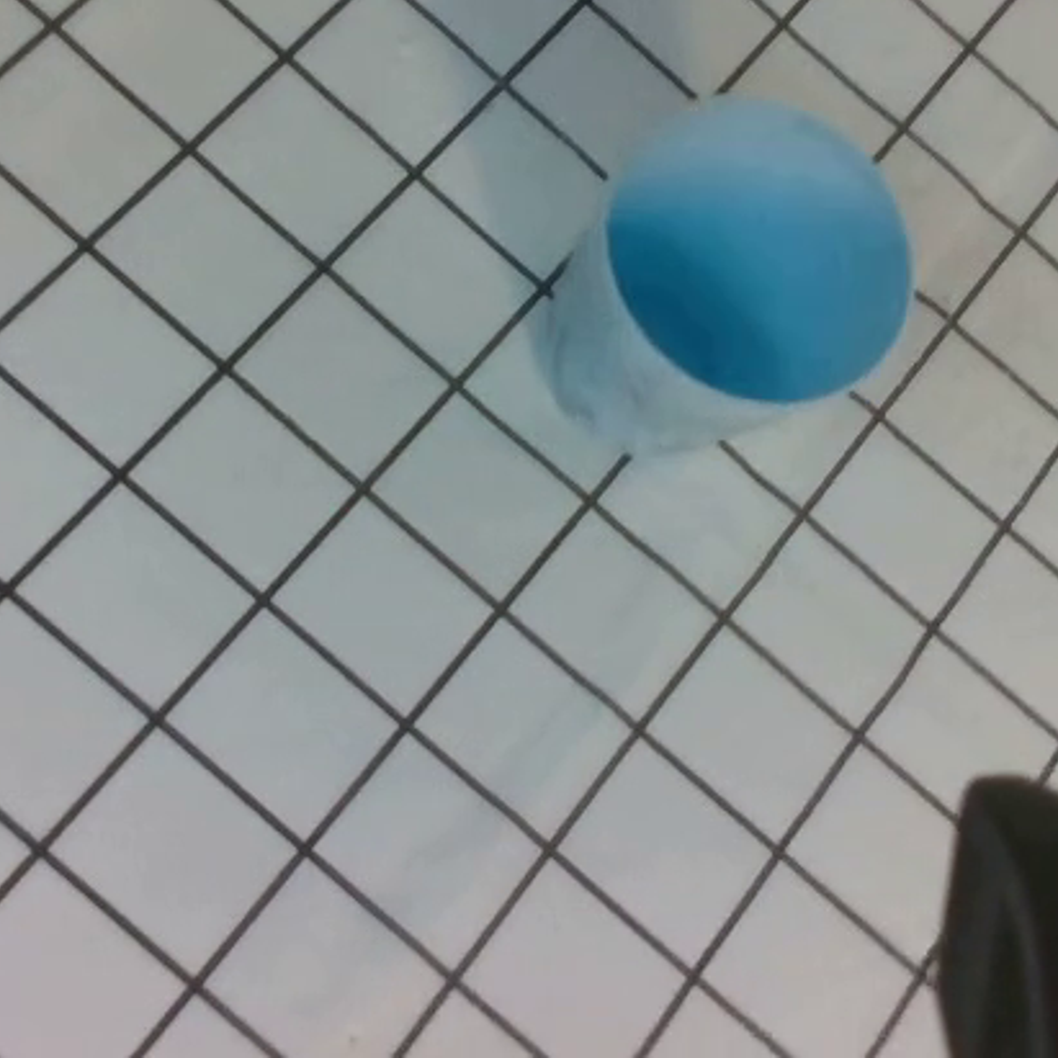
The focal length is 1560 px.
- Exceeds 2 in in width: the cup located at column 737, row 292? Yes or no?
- yes
